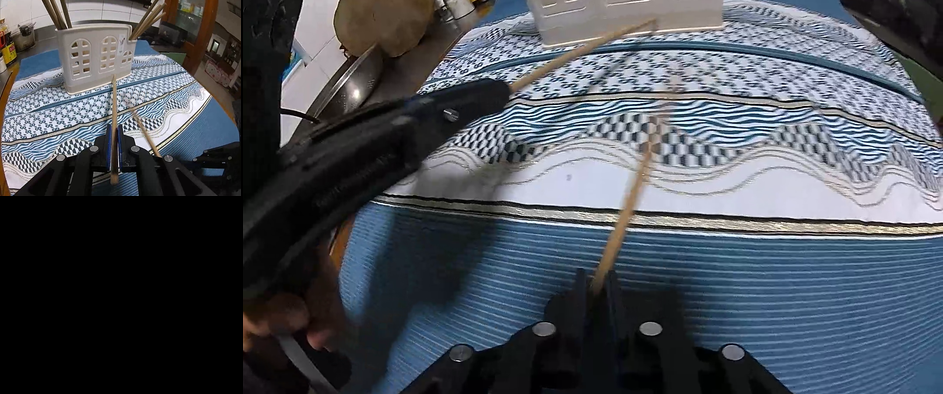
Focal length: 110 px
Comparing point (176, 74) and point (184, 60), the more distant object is point (184, 60).
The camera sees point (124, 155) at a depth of 7 cm.
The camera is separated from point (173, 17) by 100 cm.
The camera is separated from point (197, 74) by 252 cm.
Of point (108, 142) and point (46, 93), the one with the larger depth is point (46, 93).
